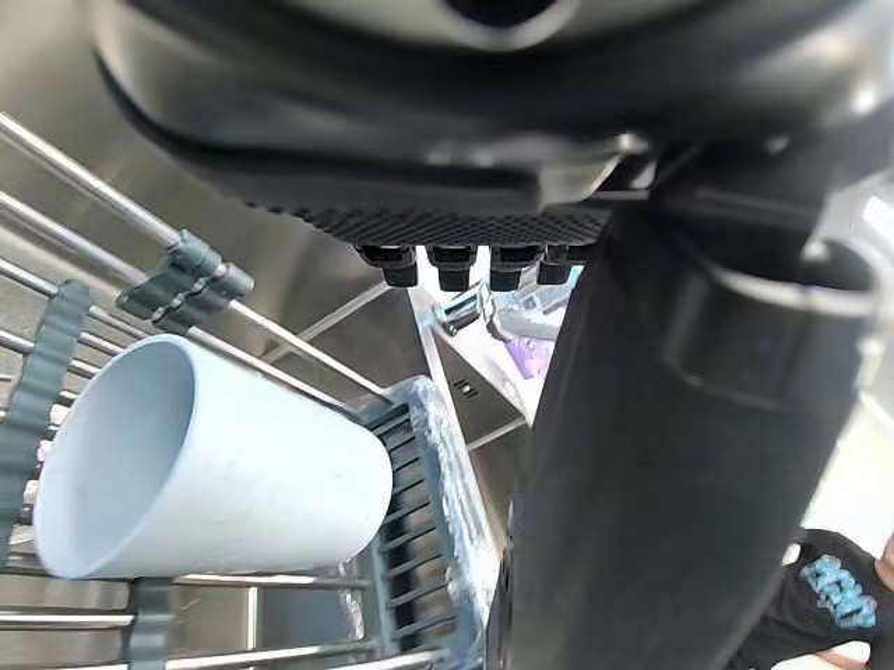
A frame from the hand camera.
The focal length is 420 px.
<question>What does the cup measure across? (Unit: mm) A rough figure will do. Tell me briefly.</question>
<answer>Looks like 81 mm.</answer>
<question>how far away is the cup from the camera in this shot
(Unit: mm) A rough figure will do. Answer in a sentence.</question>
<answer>I'd estimate 129 mm.</answer>
